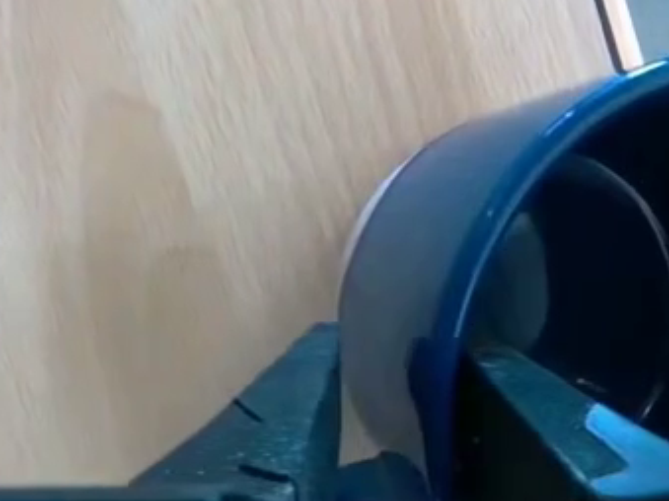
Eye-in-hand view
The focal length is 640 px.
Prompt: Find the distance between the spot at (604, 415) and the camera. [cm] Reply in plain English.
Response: The spot at (604, 415) has a depth from the camera of 7.3 cm.

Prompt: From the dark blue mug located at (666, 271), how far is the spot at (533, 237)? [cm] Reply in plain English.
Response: The Euclidean distance from the dark blue mug located at (666, 271) to the spot at (533, 237) measures 3.3 cm.

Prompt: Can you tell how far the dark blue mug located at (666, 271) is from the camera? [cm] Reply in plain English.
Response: The dark blue mug located at (666, 271) sits 15.8 cm from the camera.

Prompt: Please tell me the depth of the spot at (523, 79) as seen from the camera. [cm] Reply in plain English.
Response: From the viewpoint of this photo, the spot at (523, 79) is 18.0 cm away.

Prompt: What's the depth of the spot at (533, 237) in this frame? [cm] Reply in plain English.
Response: Along the camera's viewing axis, the spot at (533, 237) is 16.7 cm out.

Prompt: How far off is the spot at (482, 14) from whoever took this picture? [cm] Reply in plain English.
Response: From the viewpoint of this photo, the spot at (482, 14) is 17.7 cm away.

